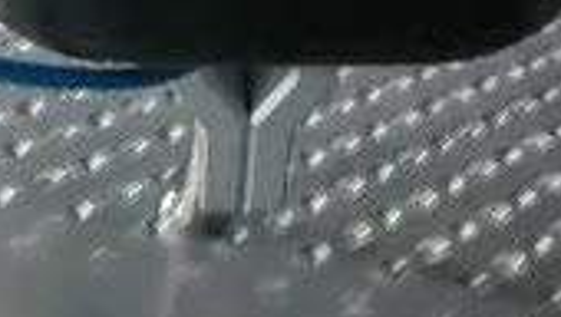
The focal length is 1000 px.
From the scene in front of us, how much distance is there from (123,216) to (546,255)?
11.1 cm

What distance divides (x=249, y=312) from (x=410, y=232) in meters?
0.057

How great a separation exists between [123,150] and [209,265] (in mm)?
49

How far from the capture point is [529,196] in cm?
29.4

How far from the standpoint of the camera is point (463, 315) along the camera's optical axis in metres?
0.247

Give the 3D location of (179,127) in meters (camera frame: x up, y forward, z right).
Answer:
(0.009, 0.283, -0.028)

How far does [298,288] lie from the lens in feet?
0.790

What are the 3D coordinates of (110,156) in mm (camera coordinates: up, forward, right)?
(0, 265, -45)

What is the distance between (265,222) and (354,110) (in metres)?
0.068

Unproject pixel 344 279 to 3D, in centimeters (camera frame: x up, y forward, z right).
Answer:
(-2.9, 24.7, 1.5)

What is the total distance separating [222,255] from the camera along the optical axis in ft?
0.800

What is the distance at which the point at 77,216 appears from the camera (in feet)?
0.807

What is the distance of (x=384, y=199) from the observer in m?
0.277

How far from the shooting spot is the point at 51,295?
8.65 inches

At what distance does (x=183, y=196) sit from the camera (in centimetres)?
25.6

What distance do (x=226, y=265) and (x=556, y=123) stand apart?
13.8cm

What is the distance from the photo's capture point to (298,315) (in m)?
0.234
